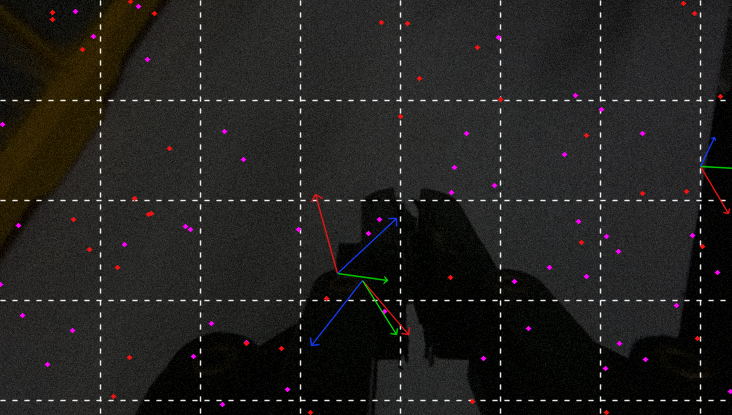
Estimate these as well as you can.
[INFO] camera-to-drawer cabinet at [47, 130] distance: 19.3 cm
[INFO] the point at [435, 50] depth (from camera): 23.2 cm
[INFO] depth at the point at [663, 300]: 18.9 cm
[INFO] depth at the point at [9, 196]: 18.6 cm
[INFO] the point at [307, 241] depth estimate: 19.8 cm
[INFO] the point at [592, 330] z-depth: 18.5 cm
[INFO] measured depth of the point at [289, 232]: 20.0 cm
